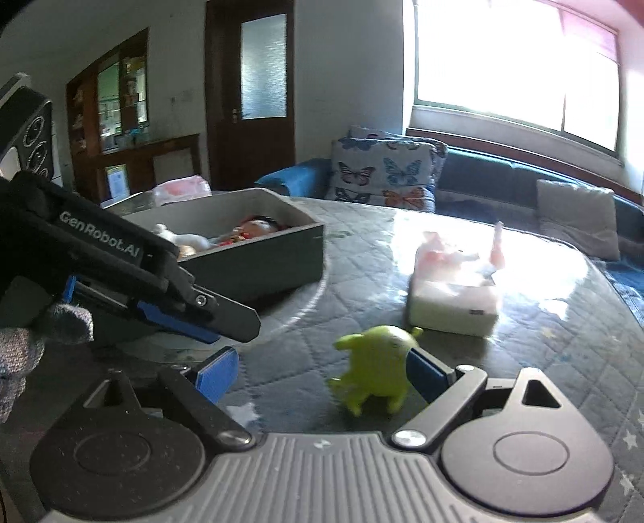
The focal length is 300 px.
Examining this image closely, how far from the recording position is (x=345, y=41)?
156.6cm

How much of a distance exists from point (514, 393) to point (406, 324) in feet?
0.704

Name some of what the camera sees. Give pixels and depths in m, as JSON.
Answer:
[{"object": "pink pack", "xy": [183, 187], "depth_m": 0.570}, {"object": "butterfly cushion", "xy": [387, 173], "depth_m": 1.548}, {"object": "opened tissue pack", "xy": [455, 298], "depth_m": 0.242}, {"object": "grey box", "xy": [258, 266], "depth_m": 0.298}]

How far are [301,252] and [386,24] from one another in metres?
2.049

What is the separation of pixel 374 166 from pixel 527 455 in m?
1.680

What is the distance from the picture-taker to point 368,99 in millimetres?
1732

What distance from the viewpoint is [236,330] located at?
151 mm

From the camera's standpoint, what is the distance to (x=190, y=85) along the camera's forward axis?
6.851 feet

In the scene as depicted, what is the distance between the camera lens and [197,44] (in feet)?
6.114

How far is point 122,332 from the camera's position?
0.242 meters

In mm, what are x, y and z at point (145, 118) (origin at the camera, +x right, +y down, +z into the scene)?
(-1902, -1705, 2470)

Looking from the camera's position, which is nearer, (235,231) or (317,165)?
(235,231)

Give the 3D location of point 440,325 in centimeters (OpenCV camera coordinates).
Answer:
(10.9, 4.5, 26.0)

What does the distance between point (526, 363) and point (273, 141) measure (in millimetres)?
2464

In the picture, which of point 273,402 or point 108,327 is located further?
point 108,327

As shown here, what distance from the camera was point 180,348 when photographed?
24.8 centimetres

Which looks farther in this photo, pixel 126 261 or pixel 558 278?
pixel 558 278

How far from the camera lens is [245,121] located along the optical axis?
2.312 meters
